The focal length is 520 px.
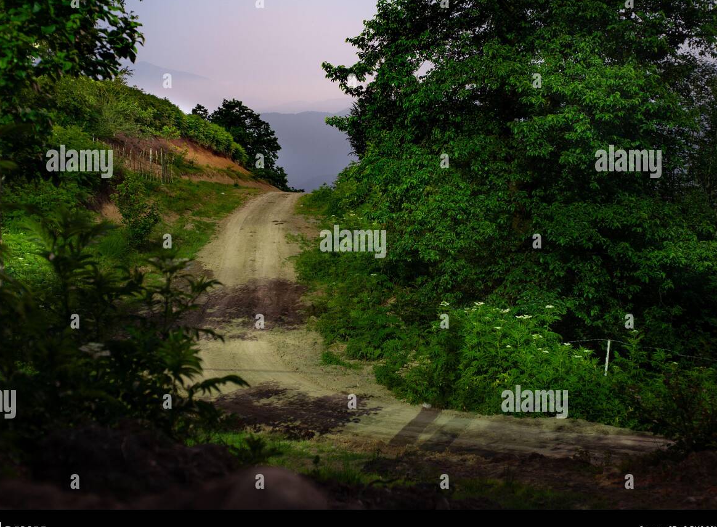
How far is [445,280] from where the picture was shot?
16.0 meters

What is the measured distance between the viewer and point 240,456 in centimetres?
419

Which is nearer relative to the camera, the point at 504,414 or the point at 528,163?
the point at 504,414

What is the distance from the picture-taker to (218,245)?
27329mm

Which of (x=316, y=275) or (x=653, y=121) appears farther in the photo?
(x=316, y=275)

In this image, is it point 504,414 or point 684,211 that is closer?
point 504,414

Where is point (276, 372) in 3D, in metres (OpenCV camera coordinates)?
(-2.36, 3.15, 14.99)

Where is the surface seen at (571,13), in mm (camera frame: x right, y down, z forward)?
(6234, -7326, 15488)

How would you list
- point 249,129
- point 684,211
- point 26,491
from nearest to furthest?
point 26,491 < point 684,211 < point 249,129

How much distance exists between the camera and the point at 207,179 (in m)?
41.9

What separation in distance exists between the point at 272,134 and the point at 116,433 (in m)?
65.8

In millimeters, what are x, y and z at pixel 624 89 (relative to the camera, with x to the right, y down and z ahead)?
(7207, -4714, 14289)

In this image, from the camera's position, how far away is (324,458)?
8.72 m

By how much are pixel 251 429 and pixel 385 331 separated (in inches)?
271

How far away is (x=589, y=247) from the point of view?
14.4 meters

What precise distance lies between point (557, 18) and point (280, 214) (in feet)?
70.3

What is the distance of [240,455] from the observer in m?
4.20

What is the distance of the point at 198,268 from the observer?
23843 mm

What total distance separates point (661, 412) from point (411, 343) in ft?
27.0

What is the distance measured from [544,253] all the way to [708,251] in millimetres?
4232

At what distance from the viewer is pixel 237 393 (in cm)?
1314

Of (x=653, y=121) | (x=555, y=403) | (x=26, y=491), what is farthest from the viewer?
(x=653, y=121)

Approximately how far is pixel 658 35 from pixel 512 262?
28.5ft
